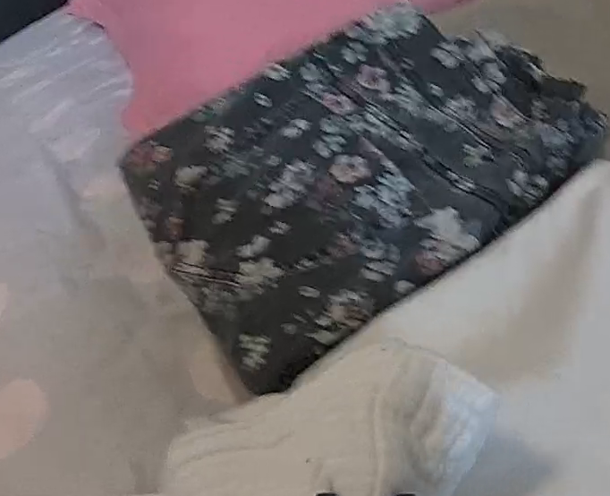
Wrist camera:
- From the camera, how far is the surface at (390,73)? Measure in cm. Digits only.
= 43
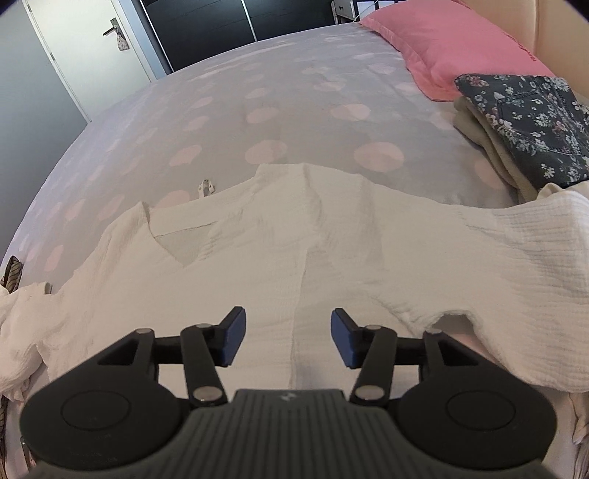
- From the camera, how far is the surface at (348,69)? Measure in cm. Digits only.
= 61
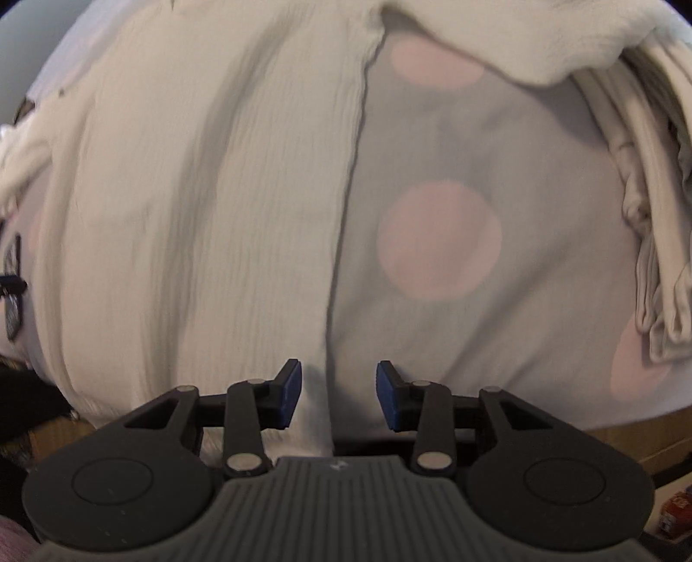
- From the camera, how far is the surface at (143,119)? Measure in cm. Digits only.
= 25
